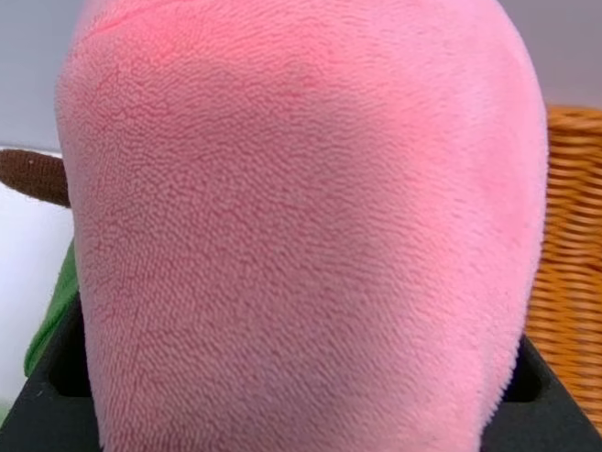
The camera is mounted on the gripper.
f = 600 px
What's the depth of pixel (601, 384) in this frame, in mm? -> 315
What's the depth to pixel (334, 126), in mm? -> 69
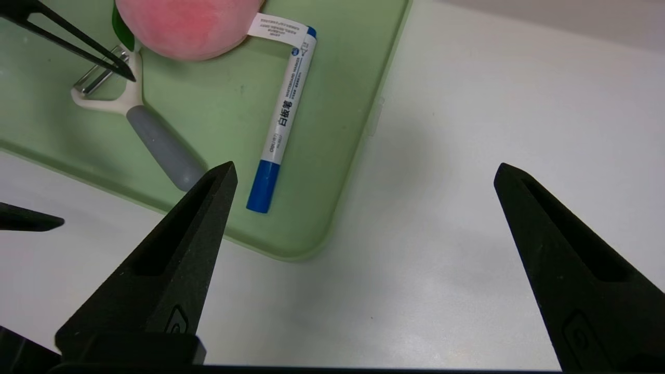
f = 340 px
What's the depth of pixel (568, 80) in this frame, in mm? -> 243
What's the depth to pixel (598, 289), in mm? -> 67
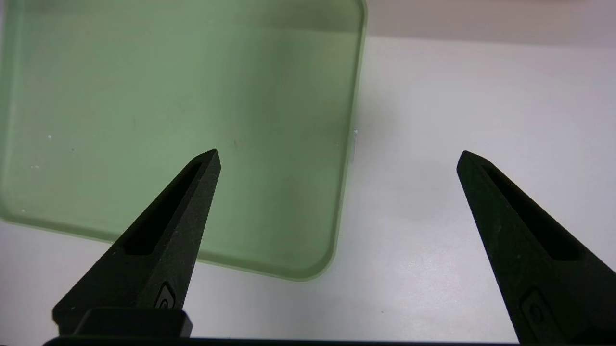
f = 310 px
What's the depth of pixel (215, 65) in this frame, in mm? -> 302
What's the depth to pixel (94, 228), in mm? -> 324
